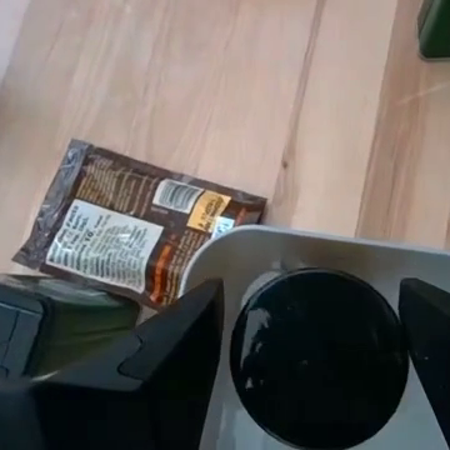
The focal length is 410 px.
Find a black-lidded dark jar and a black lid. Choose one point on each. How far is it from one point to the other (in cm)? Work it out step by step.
Black-lidded dark jar: at (318, 356), depth ≈ 9.9 cm
Black lid: at (243, 363), depth ≈ 10.0 cm
Difference in the image plane ≈ 1.8 cm
Depth difference = 10.0 − 9.9 = 0.1 cm
Total distance = √(difference in the image plane² + depth difference²) = √(1.8² + 0.1²) = 1.8 cm
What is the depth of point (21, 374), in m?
0.139
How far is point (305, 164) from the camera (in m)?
0.227
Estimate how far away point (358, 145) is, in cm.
22.6
